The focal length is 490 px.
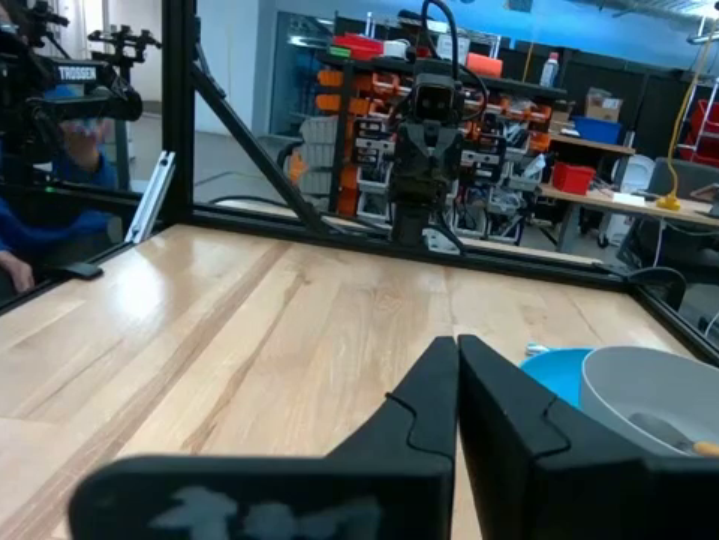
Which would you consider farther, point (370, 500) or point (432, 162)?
point (432, 162)

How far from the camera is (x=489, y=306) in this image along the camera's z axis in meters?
0.61

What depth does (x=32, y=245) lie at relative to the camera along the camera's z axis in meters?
1.37

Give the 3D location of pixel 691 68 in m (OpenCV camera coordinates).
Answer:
(3.011, -1.835, 4.105)

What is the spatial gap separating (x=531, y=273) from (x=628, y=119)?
13.910 feet

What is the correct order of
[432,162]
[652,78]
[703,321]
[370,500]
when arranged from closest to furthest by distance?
[370,500], [432,162], [703,321], [652,78]

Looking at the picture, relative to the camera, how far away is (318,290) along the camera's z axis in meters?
0.59

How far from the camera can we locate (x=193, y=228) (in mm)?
748

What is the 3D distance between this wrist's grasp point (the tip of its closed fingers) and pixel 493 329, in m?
0.46

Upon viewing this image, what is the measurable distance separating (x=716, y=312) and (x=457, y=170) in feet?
10.38

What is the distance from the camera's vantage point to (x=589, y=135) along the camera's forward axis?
12.495 ft

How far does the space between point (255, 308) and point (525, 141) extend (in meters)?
1.97

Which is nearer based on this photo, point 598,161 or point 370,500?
point 370,500

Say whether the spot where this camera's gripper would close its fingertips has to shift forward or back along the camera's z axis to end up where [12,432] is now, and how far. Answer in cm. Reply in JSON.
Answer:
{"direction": "forward", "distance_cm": 21.7}

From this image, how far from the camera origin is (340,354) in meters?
0.46

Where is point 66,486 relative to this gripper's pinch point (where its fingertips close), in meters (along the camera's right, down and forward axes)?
(-0.187, 0.104, 0.181)

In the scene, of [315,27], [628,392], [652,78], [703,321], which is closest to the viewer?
[628,392]

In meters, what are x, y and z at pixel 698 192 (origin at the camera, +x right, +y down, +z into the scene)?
(1.736, -0.396, 2.310)

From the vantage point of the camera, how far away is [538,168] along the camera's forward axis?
7.119 feet

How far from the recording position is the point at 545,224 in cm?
359.9

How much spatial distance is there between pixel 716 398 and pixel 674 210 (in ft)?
7.35

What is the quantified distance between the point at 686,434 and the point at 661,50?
4954 mm

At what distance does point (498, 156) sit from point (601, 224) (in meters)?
3.60

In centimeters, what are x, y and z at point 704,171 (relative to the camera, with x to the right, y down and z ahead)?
(182.7, -52.2, 238.7)

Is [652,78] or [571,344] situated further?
[652,78]

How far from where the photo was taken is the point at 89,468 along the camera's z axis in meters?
0.30

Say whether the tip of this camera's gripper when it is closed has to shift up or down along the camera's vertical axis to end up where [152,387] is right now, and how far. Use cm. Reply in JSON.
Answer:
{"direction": "down", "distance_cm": 7.0}
